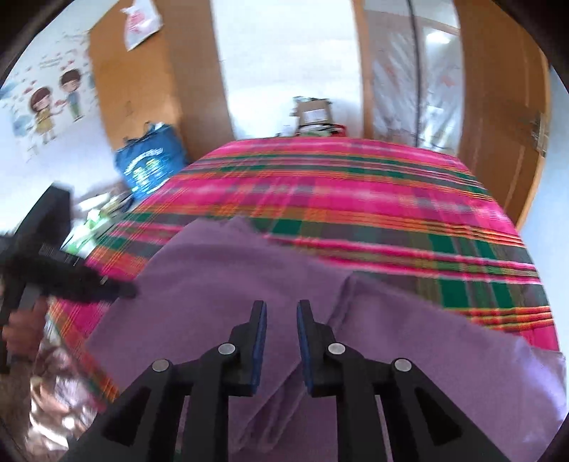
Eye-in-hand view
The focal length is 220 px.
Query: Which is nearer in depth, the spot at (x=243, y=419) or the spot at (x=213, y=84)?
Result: The spot at (x=243, y=419).
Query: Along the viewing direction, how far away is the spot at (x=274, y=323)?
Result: 6.3 in.
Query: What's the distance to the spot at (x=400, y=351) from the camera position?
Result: 5.2 in.
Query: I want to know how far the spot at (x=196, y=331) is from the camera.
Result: 6.3 in.
